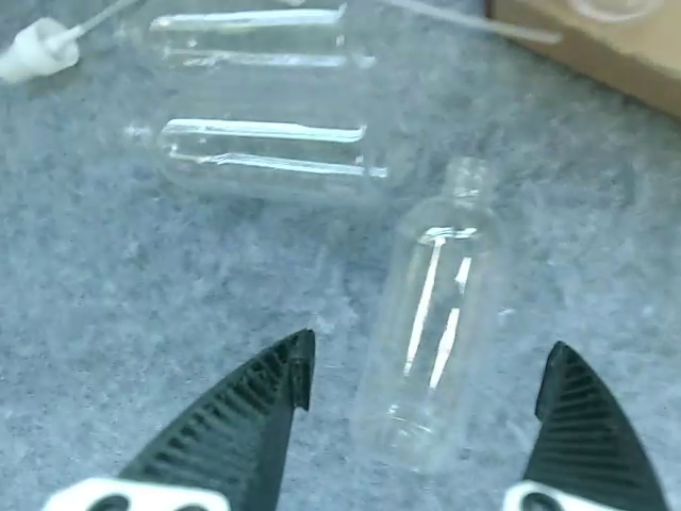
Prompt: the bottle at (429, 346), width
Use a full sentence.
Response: To grasp the bottle at (429, 346), the gripper must open about 0.045 m.

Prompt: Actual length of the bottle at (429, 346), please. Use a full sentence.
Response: The physical length of the bottle at (429, 346) comes to roughly 0.132 m.

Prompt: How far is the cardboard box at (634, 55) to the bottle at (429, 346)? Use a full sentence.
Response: The direct distance between the cardboard box at (634, 55) and the bottle at (429, 346) works out to 0.123 m.

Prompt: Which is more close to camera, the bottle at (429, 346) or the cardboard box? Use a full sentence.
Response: For the bottle at (429, 346) versus the cardboard box, closer to the camera is the cardboard box.

